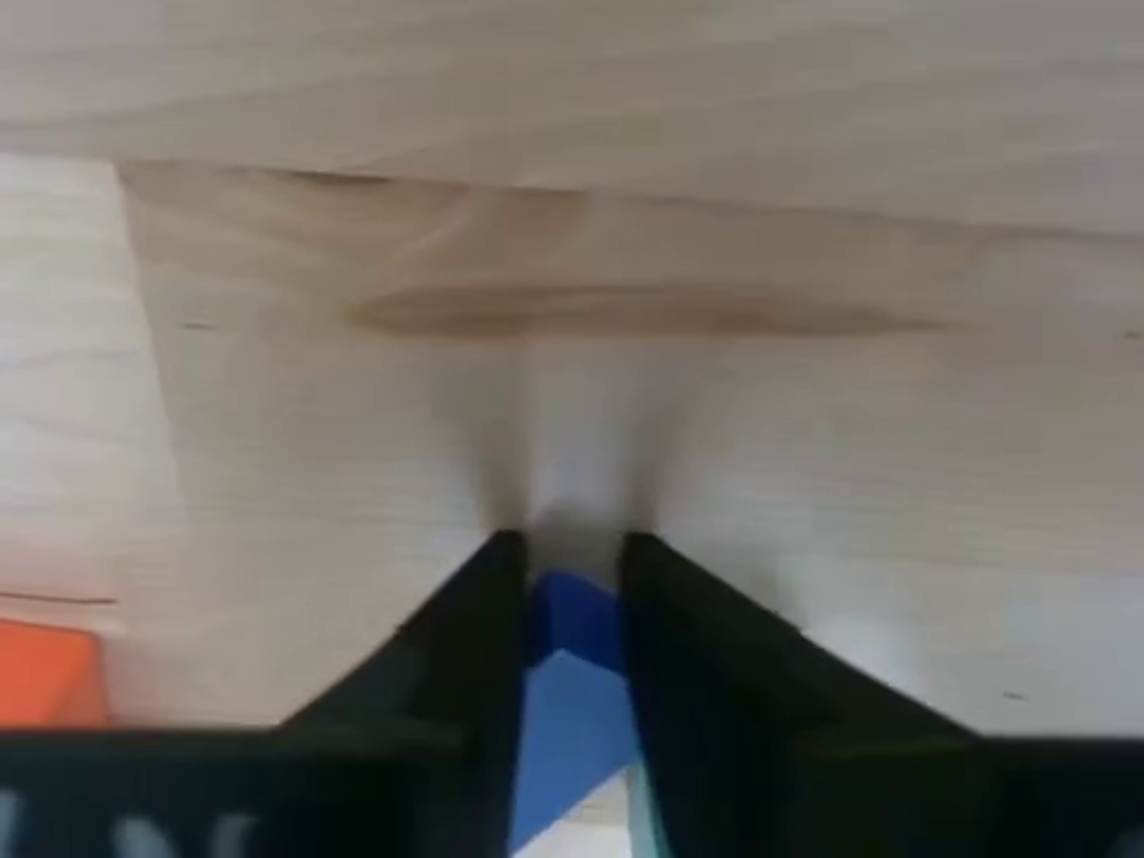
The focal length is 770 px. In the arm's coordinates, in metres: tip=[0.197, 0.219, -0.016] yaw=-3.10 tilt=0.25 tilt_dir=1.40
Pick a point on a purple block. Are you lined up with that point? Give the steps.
Purple block: at (566, 625)
Going straight down, the gripper lands at: (579, 553)
Offset right in the image ≈ -0.002 m
Offset up in the image ≈ 0.001 m
Image right, in the arm's axes = (cos(yaw), sin(yaw)) = (cos(-3.10), sin(-3.10)) = (-0.999, -0.042)
Image up, in the arm's axes = (-sin(yaw), cos(yaw)) = (0.042, -0.999)
Move = offset right × image right + offset up × image up = -0.002 × (-0.999, -0.042) + 0.001 × (0.042, -0.999) = (0.002, -0.001) m
Goal = tip + move = (0.197, 0.219) + (0.002, -0.001) = (0.199, 0.218) m
Length of the move = √(0.002² + (-0.001)²) = 0.002 m
Lined up (within 0.02 m)? 0.002 < 0.02, so yes
